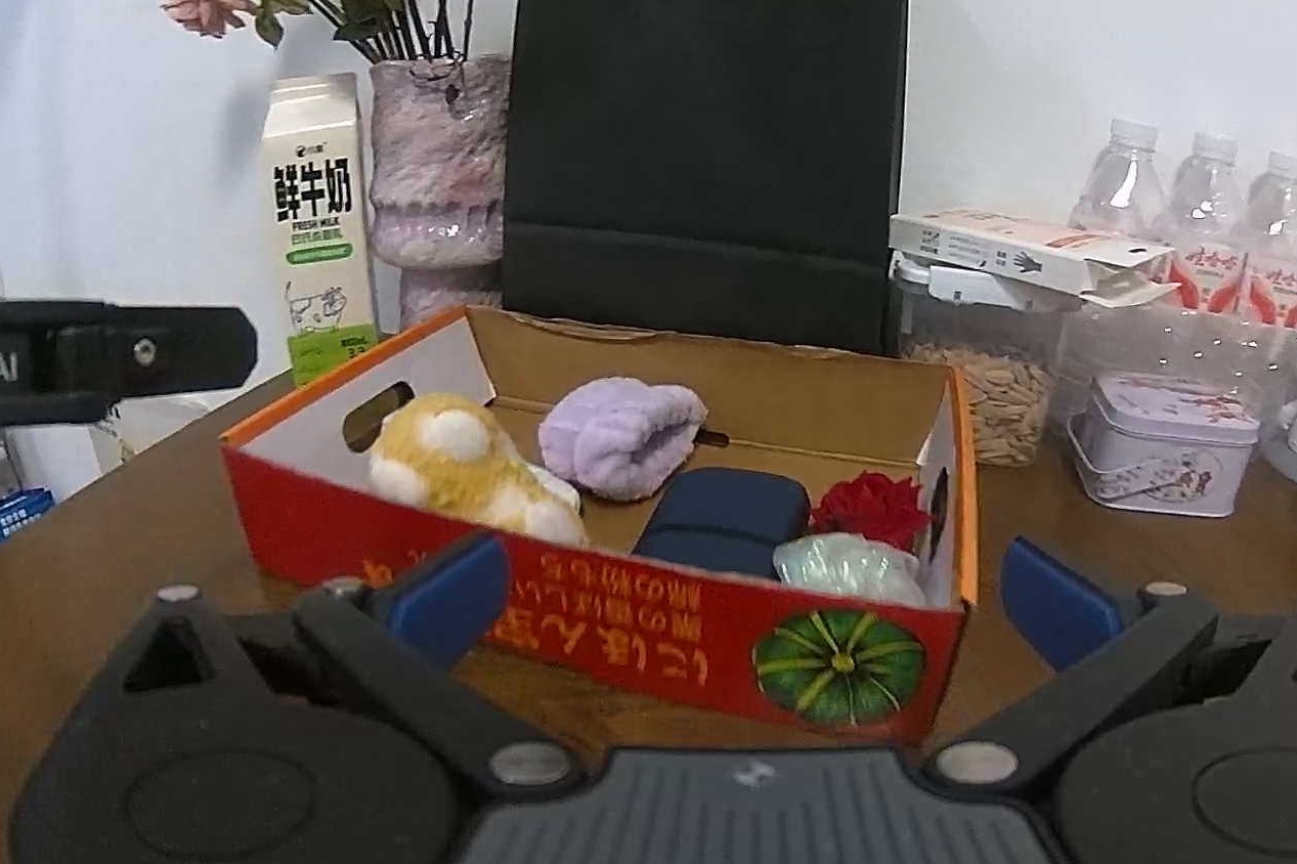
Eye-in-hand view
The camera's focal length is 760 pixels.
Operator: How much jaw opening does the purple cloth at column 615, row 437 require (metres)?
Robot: About 0.078 m
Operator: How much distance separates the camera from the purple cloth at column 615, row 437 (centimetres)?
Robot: About 37.4 cm
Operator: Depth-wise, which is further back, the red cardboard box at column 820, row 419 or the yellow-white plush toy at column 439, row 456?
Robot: The red cardboard box
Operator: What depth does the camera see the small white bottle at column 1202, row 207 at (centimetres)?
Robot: About 45.3 cm
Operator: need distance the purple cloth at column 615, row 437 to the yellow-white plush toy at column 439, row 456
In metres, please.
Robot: About 0.118 m
